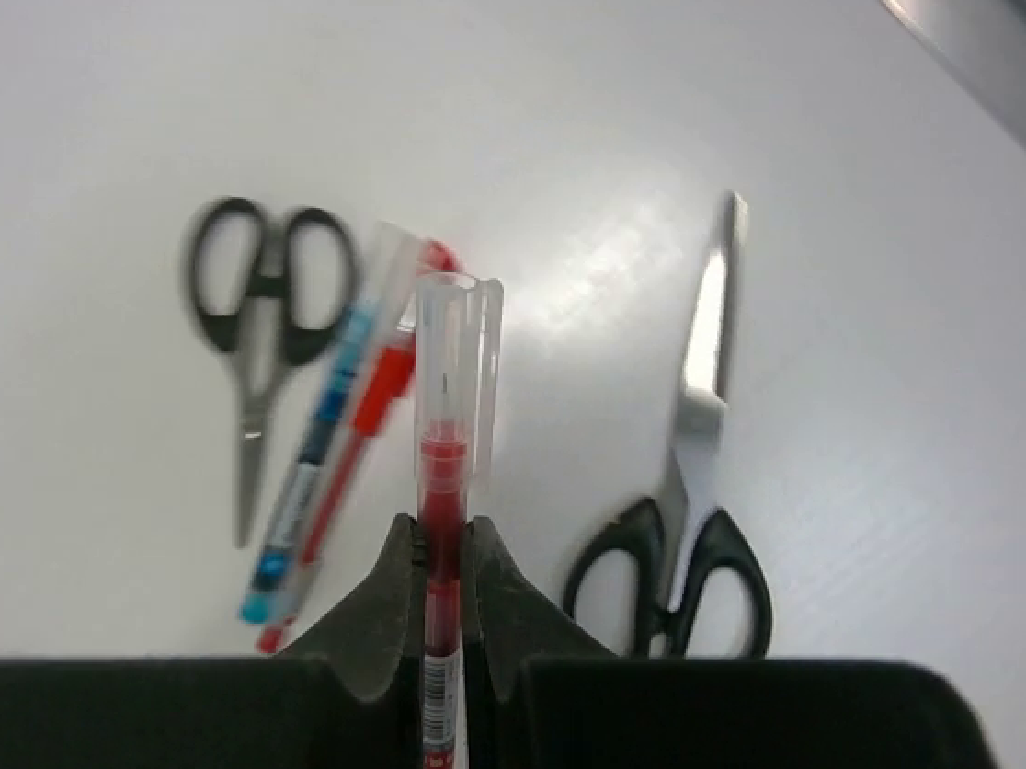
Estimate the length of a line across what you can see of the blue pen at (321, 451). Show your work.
True span ≈ 13.9 cm
Edge pixels: (257, 623), (404, 232)
Apparent span = sqrt((404 - 257)^2 + (623 - 232)^2) = 418 px
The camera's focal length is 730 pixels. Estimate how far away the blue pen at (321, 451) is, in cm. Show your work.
Depth = focal length * true span / apparent span = 730 * 13.9 / 418 = 24.3 cm
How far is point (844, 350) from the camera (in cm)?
21.6
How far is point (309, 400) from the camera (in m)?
0.240
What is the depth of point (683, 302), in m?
0.222
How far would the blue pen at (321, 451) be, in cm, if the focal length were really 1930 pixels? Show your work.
Depth = focal length * true span / apparent span = 1930 * 13.9 / 418 = 64.2 cm
